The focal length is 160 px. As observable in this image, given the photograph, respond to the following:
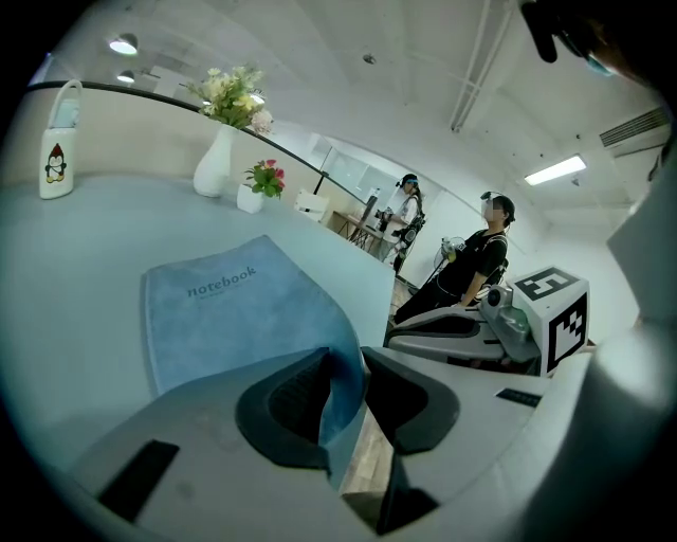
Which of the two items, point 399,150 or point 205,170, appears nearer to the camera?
point 205,170

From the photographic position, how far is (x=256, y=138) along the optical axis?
1.791 feet

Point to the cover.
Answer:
(229, 308)

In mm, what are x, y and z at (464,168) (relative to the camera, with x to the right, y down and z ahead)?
(2491, -2049, 2435)

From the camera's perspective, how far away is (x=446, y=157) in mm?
2498

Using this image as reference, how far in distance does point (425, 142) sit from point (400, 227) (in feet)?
8.20

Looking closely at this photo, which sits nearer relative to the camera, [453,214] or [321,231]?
[321,231]

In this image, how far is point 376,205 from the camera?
3512 mm

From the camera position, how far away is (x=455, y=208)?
2790 mm

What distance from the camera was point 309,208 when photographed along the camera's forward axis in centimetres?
100.9

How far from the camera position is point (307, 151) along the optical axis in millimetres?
3573

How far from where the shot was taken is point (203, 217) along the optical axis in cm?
25.4

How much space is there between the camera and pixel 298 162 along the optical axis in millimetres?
884

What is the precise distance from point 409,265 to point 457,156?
8.373 ft

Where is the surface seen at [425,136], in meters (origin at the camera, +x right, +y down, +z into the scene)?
(1.737, -2.775, 2.502)

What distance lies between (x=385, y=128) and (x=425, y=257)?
294.2 centimetres

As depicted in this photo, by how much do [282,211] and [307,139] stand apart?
4334 mm

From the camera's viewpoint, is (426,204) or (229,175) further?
(426,204)
